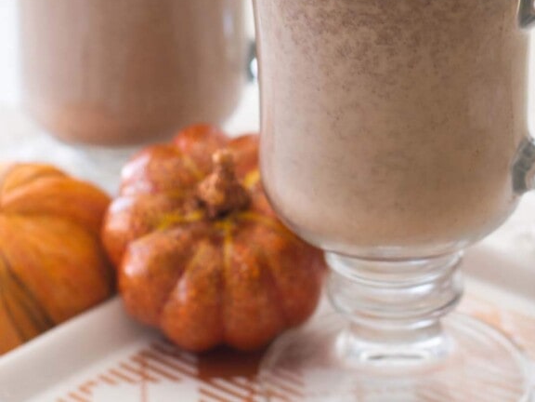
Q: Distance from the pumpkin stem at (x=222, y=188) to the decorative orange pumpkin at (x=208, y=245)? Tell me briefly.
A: Approximately 0.015 metres.
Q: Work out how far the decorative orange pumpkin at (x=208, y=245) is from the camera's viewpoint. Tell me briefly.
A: About 0.474 metres from the camera.
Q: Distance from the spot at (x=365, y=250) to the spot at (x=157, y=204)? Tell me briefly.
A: Somewhere around 0.068 metres.
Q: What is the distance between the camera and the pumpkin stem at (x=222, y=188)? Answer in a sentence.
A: That's 0.475 metres.
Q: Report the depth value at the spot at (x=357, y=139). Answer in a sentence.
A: Its depth is about 0.431 metres.
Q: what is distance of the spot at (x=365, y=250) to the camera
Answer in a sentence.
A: It's about 0.444 metres away.
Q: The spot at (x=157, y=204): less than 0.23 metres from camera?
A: Nope.
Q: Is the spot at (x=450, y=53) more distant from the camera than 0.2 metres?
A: Yep.
